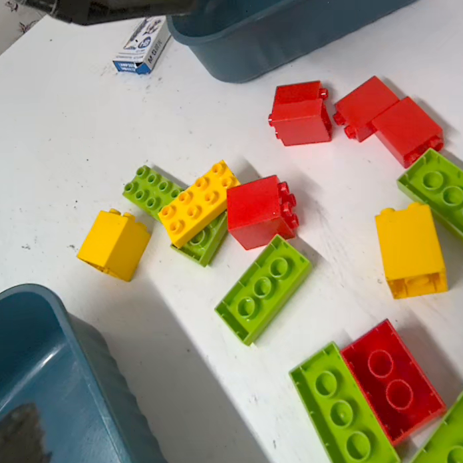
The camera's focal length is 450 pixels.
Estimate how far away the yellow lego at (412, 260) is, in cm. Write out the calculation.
True size: about 4.8 cm
Edges: (403, 210), (419, 295)
Size in the image = sqrt((419 - 403)^2 + (295 - 210)^2) = 86 px
Distance from the camera = focal length * true size / size in the image = 450 * 4.8 / 86 = 25.1 cm
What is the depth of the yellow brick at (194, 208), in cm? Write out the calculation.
True size: about 6.3 cm
Edges: (167, 232), (233, 175)
Size in the image = sqrt((233 - 167)^2 + (232 - 175)^2) = 87 px
Distance from the camera = focal length * true size / size in the image = 450 * 6.3 / 87 = 32.6 cm
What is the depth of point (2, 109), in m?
0.564
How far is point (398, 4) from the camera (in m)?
0.380
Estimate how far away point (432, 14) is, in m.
0.370
